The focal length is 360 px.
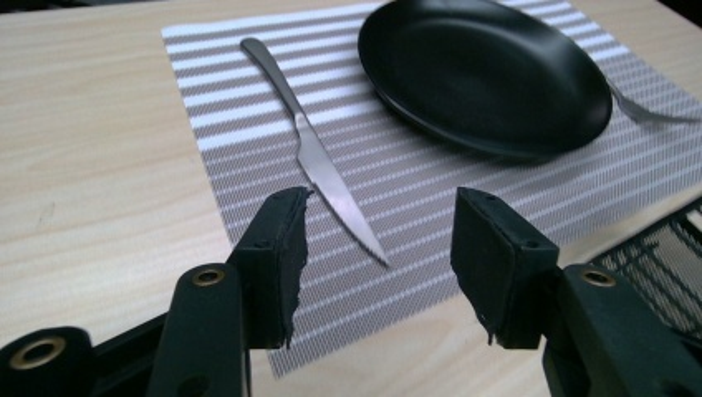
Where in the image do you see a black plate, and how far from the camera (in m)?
(487, 70), 0.320 m

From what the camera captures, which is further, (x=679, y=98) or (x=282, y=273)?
(x=679, y=98)

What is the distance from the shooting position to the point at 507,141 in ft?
0.879

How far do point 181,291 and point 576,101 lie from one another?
33.1cm

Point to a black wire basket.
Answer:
(654, 248)

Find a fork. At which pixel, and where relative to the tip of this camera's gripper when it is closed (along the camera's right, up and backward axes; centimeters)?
(644, 114), offset (25.5, 8.3, -20.8)

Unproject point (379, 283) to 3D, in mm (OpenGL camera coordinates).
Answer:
(16, -48, -205)

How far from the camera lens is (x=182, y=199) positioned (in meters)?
0.220

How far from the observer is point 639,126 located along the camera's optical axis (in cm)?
31.5

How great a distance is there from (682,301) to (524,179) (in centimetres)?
11.8

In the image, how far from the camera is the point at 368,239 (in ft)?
0.719

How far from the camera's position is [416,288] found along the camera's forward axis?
0.675ft

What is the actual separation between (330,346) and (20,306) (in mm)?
154

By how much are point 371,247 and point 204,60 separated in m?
0.210

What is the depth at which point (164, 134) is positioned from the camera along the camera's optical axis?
0.807 feet

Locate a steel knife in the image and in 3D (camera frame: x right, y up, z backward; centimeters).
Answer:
(320,166), at (-2.1, 2.2, -24.5)

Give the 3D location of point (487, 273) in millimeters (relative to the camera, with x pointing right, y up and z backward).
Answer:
(32, -18, -84)

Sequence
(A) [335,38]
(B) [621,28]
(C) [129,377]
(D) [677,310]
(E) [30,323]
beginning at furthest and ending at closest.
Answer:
(B) [621,28]
(A) [335,38]
(D) [677,310]
(E) [30,323]
(C) [129,377]

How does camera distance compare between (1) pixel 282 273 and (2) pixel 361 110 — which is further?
(2) pixel 361 110

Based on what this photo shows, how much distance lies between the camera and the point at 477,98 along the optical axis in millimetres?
299

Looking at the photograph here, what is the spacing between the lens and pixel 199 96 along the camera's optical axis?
0.270 meters
